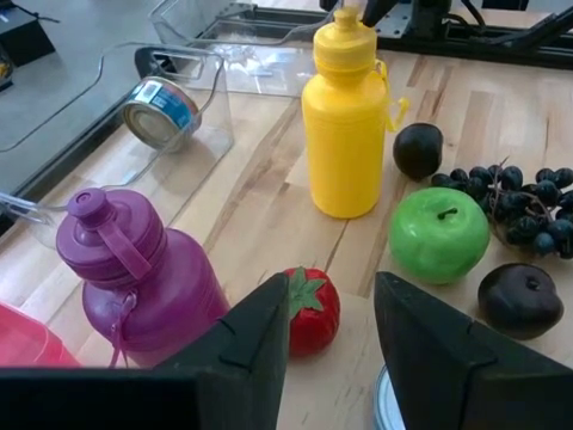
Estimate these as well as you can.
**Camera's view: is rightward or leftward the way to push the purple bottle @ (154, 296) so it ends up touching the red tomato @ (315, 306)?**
rightward

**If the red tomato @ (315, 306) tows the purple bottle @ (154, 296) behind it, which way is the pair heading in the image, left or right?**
right

